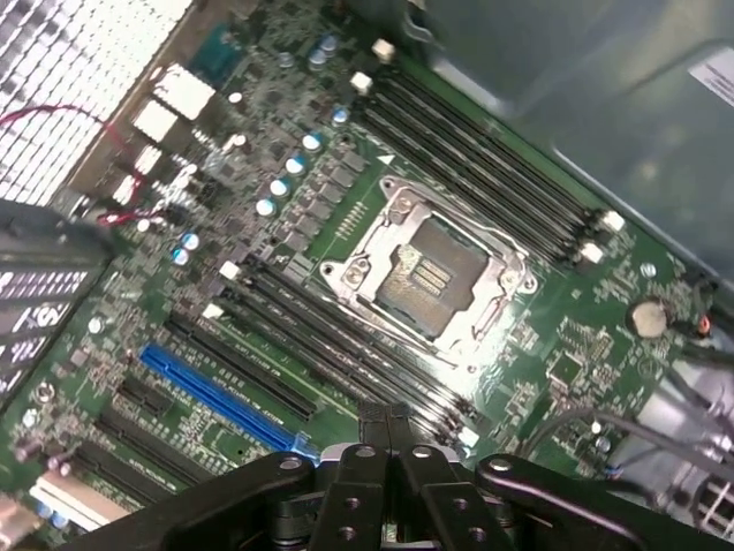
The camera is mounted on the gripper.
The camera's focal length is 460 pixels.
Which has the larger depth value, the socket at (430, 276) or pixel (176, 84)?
It would be the socket at (430, 276).

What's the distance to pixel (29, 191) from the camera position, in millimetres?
Roughly 183 millimetres.

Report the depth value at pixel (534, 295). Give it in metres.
Estimated at 0.251 metres.

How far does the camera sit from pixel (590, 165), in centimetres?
Roughly 23.7 centimetres from the viewpoint.

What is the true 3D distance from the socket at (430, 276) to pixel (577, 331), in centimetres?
Close to 9.0 centimetres.

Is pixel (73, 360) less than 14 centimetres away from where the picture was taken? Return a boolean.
false

